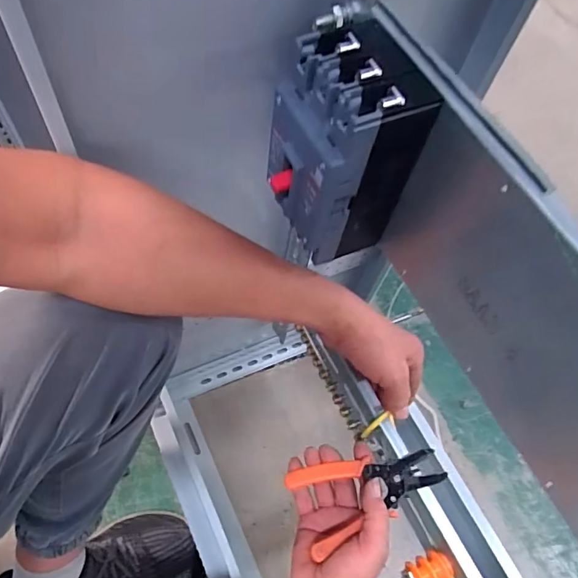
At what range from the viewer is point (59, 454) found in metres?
0.35

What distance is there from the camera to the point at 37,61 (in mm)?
264

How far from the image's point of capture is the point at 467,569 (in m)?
0.45

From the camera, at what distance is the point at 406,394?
0.45 meters

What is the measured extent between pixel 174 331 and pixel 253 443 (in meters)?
0.44

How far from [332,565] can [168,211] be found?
34.1cm

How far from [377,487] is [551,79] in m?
1.11

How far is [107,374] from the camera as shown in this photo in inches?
13.51

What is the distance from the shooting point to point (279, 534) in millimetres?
687

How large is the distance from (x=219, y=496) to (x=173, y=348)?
415mm

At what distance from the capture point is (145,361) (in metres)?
0.36

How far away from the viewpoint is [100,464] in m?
0.41

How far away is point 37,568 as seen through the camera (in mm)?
483

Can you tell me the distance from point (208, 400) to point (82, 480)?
380 millimetres

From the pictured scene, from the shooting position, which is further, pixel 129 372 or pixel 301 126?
pixel 129 372

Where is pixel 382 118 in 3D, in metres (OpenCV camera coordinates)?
(0.047, -0.088, 0.269)

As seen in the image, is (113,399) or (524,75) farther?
(524,75)

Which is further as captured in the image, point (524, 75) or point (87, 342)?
point (524, 75)

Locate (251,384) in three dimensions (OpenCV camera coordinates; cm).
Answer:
(-7.0, 17.4, 81.3)

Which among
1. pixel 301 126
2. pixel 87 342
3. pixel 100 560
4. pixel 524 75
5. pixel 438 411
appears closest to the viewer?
pixel 301 126

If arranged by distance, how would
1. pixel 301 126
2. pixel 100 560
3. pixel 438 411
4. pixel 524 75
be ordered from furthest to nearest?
pixel 524 75 → pixel 438 411 → pixel 100 560 → pixel 301 126

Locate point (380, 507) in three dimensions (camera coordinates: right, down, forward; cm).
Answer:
(8.4, 20.6, 42.5)

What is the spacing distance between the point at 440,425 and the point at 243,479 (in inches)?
13.92
